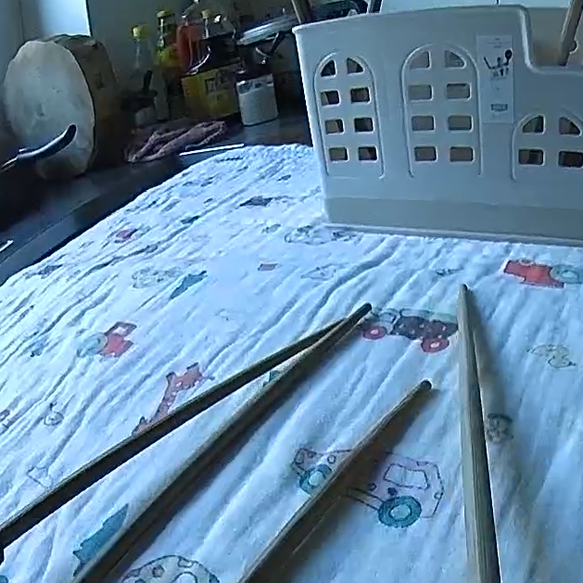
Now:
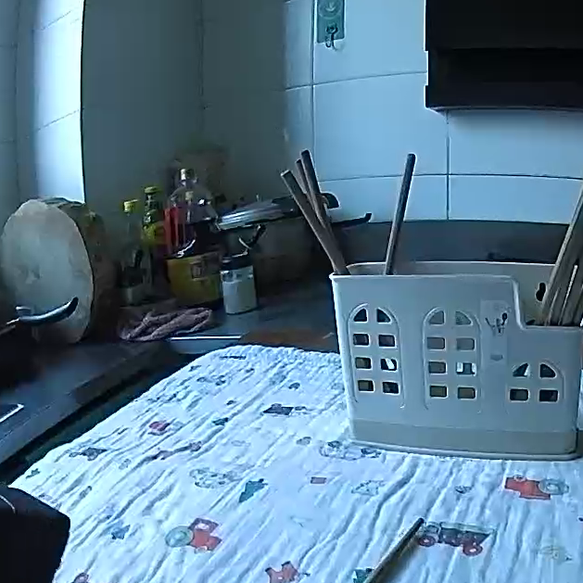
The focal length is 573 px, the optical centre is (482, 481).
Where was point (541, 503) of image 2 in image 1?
[549, 292]
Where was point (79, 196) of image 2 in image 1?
[84, 30]
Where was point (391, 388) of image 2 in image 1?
[368, 155]
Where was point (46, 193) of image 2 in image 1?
[49, 33]
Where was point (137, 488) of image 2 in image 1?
[75, 299]
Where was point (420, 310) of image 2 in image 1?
[399, 53]
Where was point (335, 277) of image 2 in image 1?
[297, 28]
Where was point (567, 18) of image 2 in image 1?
out of view
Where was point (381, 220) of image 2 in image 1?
hidden
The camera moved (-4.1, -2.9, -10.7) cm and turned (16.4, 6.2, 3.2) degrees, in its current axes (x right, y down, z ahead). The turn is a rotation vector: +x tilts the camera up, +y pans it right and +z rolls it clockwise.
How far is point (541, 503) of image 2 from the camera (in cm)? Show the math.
Match in image 1: (549, 292)
Lens distortion: too large to triangulate
Depth by eye ≈ 38.6 cm
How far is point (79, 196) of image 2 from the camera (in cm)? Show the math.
Match in image 1: (84, 30)
Lens distortion: too large to triangulate
Depth by eye ≈ 84.0 cm
